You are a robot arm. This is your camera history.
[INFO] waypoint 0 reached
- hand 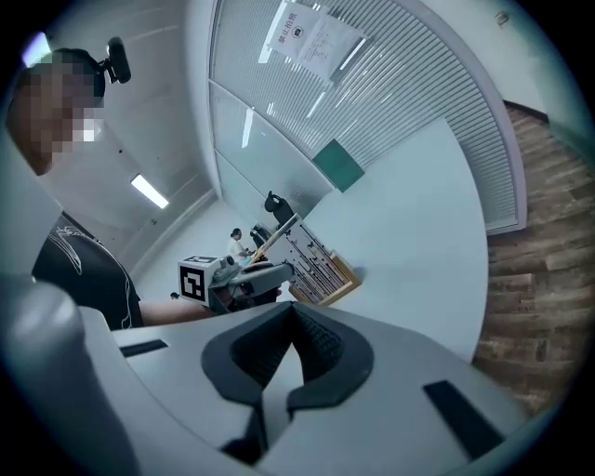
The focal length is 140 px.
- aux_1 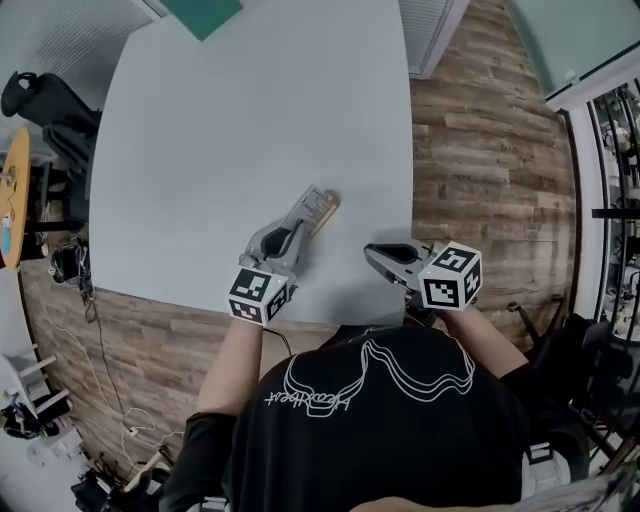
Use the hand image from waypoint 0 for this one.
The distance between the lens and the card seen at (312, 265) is 8.9 inches.
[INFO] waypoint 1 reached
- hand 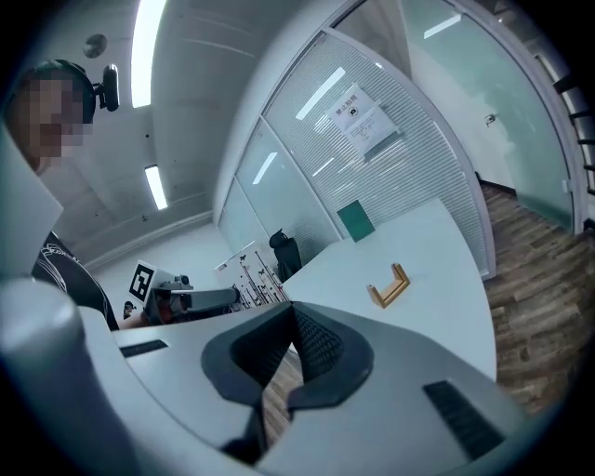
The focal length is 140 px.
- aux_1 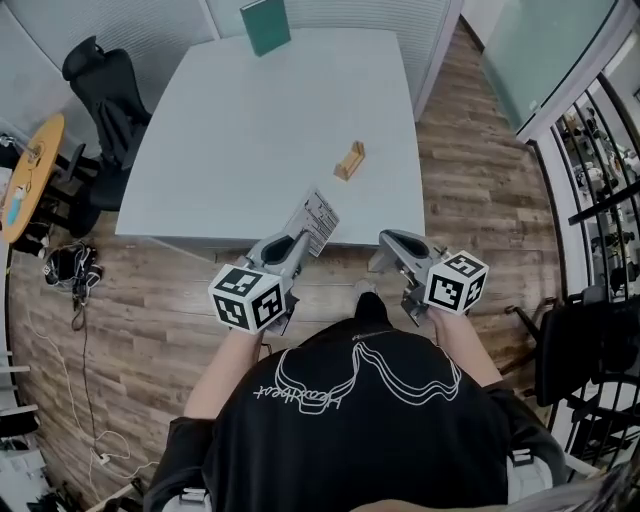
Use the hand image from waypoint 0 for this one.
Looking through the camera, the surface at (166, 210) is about 119.3 inches away.
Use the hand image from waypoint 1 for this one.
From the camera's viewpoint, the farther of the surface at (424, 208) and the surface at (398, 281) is the surface at (424, 208).
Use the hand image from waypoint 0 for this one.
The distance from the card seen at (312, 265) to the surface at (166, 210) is 179.9 inches.
